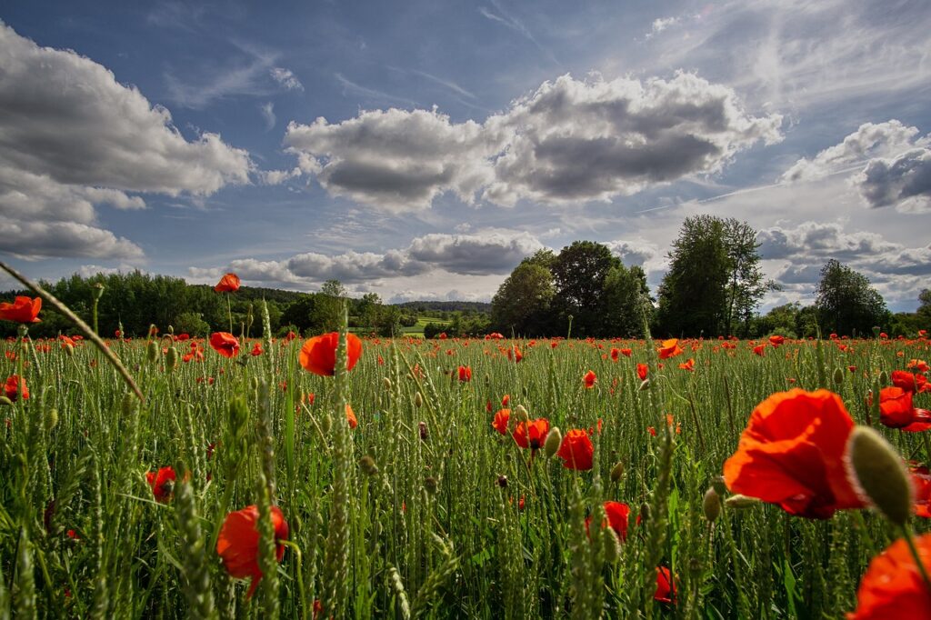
**Question:** What's nearer the camera in this picture, the red poppy flower at x=795, y=454 or the green seed pod at x=880, y=474? Use a full sentence.
**Answer:** In this photo, of the red poppy flower at x=795, y=454 and the green seed pod at x=880, y=474, the one closer to the camera is the green seed pod.

**Question:** Range to point x=878, y=467? Use a full sentence.
**Answer:** From the viewpoint of this photo, point x=878, y=467 is 5.0 inches away.

